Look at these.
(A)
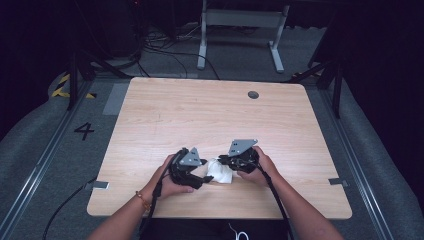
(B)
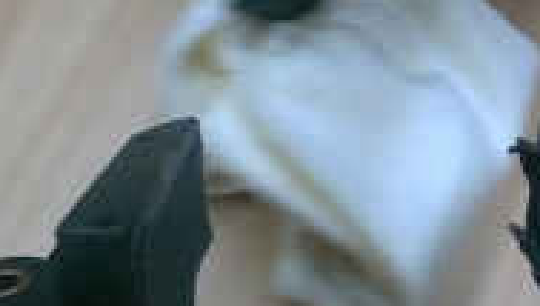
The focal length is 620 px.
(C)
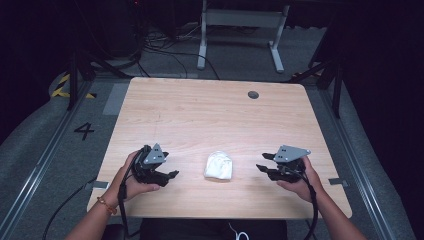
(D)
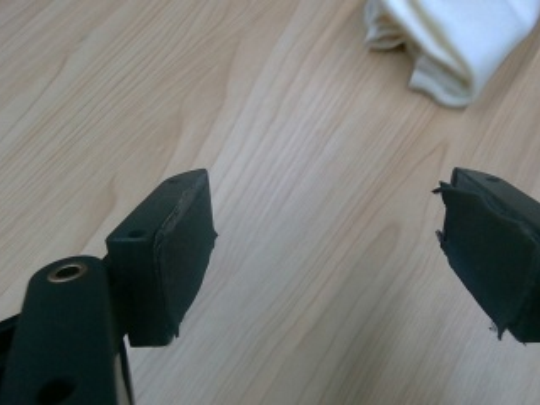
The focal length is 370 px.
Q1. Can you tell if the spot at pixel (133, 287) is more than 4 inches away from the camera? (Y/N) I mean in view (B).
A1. N

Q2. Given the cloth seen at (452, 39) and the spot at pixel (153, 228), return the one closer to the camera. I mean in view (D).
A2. the spot at pixel (153, 228)

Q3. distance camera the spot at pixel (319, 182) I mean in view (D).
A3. 7 inches

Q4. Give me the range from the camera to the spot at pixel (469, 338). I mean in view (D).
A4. 5 inches

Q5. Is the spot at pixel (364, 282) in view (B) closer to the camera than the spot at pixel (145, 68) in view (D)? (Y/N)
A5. Y

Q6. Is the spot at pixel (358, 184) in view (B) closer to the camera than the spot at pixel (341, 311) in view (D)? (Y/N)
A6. Y

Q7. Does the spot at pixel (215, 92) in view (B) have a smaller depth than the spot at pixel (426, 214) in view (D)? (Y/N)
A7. Y

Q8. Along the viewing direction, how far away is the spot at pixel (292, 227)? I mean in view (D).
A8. 6 inches

